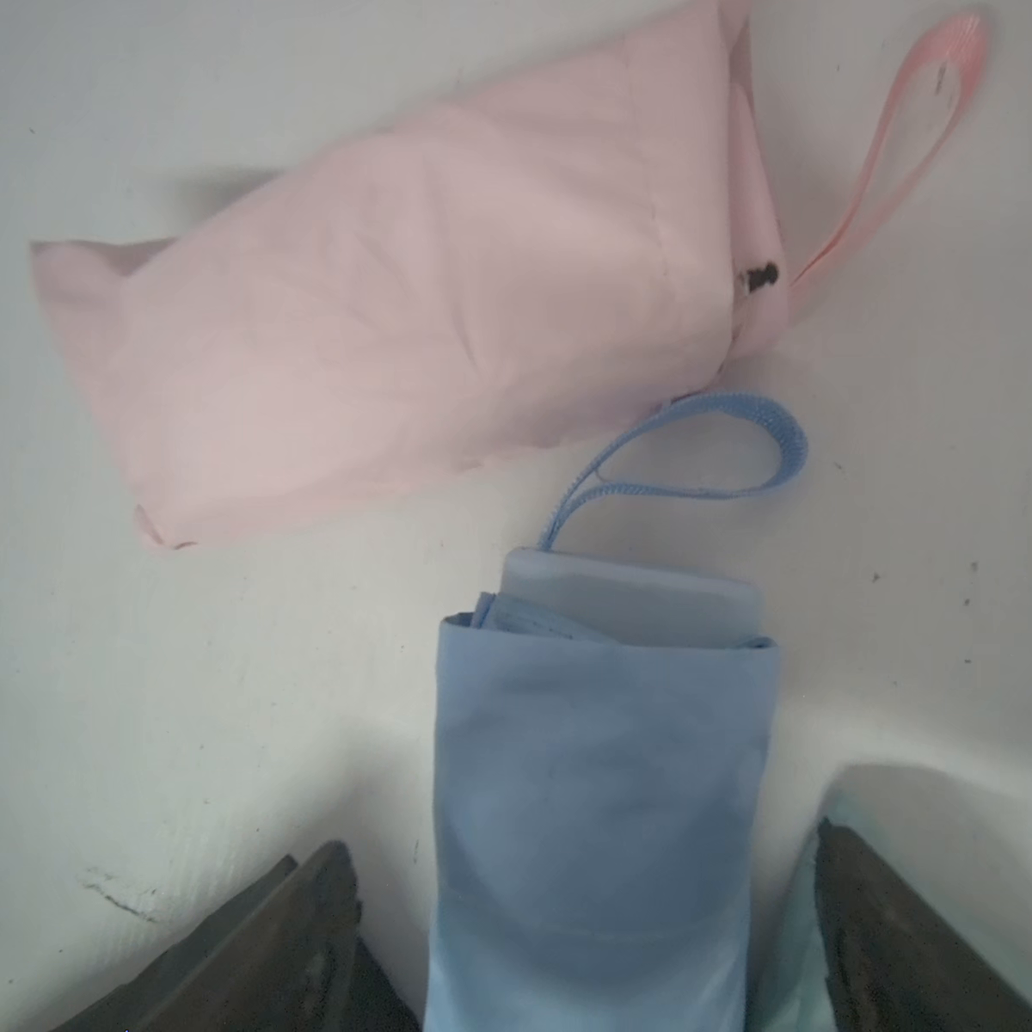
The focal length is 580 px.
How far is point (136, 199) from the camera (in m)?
0.197
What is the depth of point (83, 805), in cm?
18.5
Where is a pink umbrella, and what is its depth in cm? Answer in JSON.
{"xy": [412, 293], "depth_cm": 11.8}
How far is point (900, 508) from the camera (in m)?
0.131
